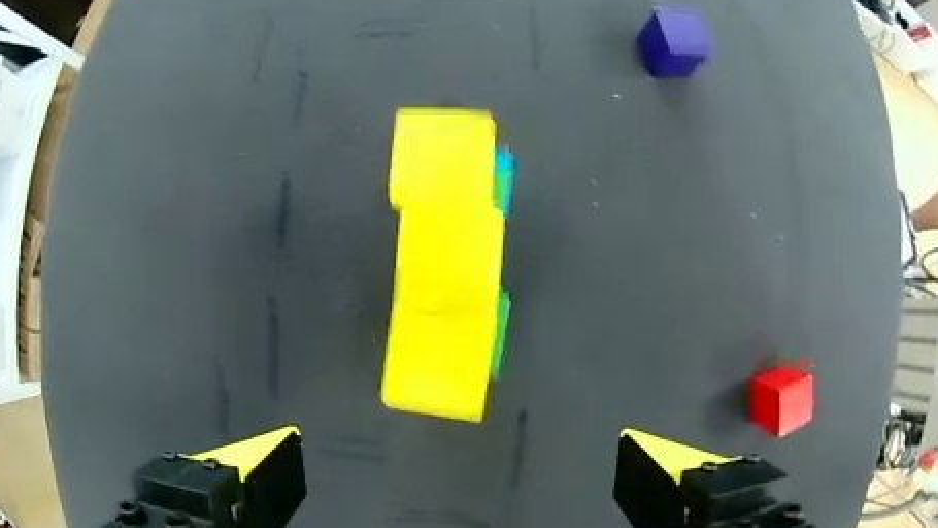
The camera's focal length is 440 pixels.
Which side of the purple cube at 673,40, left or right from the camera's view, is nearer to the yellow cube at 444,149 for a hand to reach in?
Answer: left
If you nudge a selection box from the yellow cube at 444,149 to the purple cube at 673,40 on this image using arrow keys, do you press right or left?
Answer: right
If you ran a tape measure from the lens to each object, which of the purple cube at 673,40 or the yellow cube at 444,149 would give the larger reading?
Answer: the purple cube
In a per-half count of items, which half's total, right or left, does the red cube at 782,390 not add to?
Answer: left
If the gripper ignored the item closer to the image's top edge, which of the yellow cube at 444,149 or the purple cube at 673,40 would it pick?
Answer: the yellow cube
Reading the photo row by row from the top, which of the purple cube at 673,40 or the yellow cube at 444,149 would you reach first?
Answer: the purple cube
